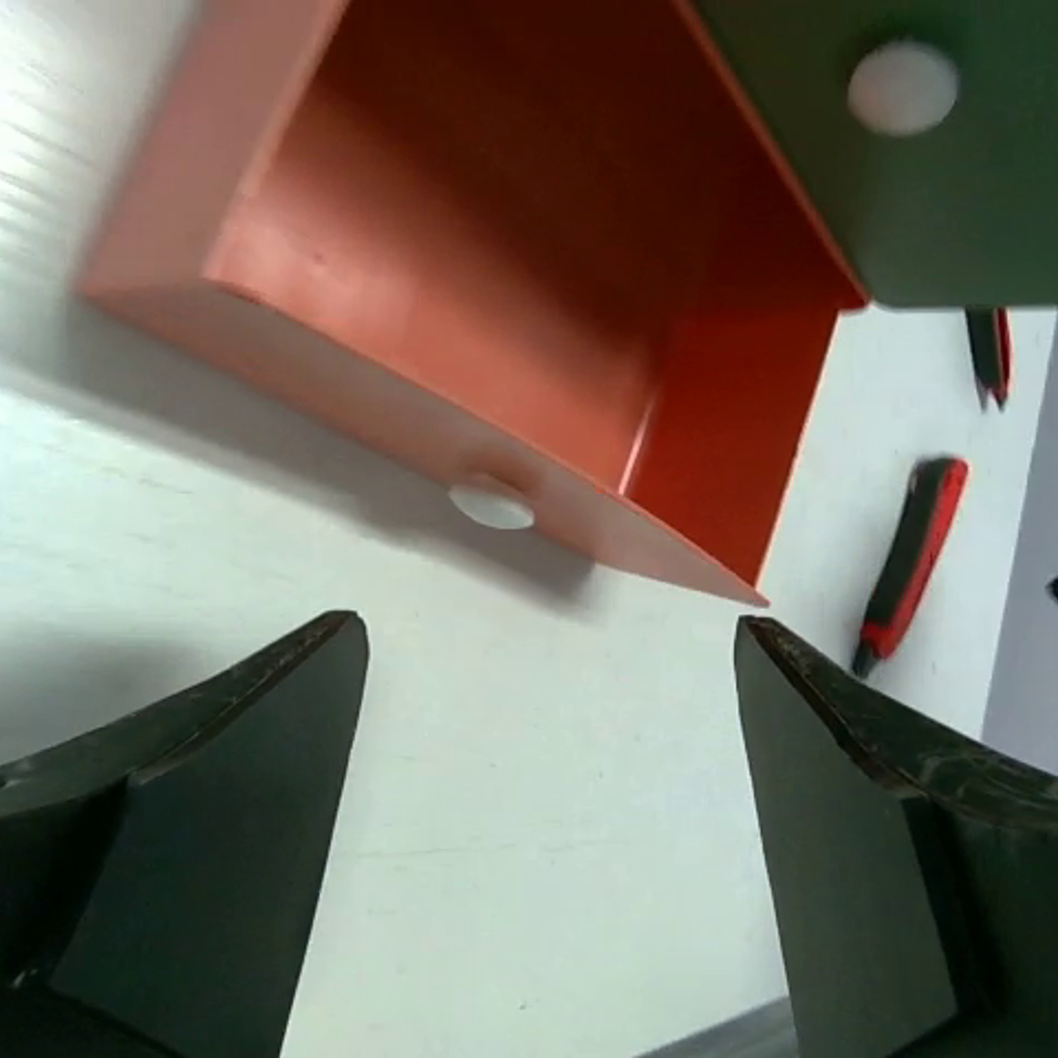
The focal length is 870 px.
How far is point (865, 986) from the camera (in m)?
0.084
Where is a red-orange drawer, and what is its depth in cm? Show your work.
Pixel: (494, 232)
Edges: (178, 73), (819, 366)
Apparent size = √((819 − 178)² + (366 − 73)²) = 705 px
True size ≈ 18.9 cm
Distance from the camera = focal length × true size ÷ apparent size = 870 × 18.9 ÷ 705 = 23.3 cm
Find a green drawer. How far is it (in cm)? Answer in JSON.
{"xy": [999, 208], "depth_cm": 20.6}
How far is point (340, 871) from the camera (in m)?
0.233
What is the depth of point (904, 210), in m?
0.218
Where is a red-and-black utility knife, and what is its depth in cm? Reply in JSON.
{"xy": [935, 483], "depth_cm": 51.7}
